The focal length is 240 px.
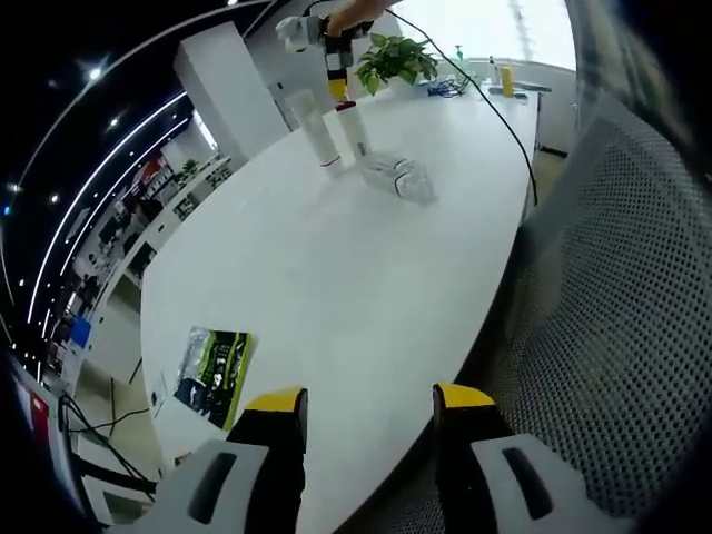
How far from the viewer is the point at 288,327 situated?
0.757ft

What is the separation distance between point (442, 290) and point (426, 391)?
0.088 metres

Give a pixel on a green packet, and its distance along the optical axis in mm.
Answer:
[214,375], 221 mm

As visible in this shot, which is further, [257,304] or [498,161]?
[498,161]

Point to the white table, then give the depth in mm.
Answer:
(334, 278), 252 mm

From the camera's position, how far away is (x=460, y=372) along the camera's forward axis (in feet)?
0.507

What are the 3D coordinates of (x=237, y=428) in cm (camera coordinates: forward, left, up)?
(6.7, 5.0, -5.7)

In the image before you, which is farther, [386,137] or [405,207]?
[386,137]

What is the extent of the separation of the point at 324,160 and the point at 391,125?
1.021ft

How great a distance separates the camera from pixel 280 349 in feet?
0.713

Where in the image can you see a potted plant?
(395, 55)

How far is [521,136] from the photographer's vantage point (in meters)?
0.340

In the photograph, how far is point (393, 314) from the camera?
0.664 ft

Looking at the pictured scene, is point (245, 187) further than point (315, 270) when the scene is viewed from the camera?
Yes

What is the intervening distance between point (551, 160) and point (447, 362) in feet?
7.262

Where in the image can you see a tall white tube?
(310,128)

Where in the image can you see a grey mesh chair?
(623, 334)

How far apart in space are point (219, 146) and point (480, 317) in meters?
3.276

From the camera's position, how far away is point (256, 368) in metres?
0.213

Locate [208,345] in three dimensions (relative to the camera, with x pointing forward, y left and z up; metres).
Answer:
(0.251, 0.210, -0.085)

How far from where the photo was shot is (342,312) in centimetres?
22.2

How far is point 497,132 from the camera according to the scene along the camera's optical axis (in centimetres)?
36.9
